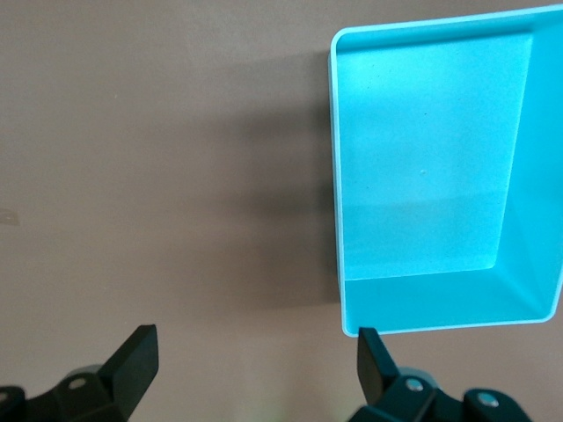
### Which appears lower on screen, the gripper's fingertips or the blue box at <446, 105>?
the gripper's fingertips

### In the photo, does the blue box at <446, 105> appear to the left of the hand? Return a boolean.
false

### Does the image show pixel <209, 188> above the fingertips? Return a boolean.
true

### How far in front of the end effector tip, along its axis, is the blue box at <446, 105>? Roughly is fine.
0.24 m

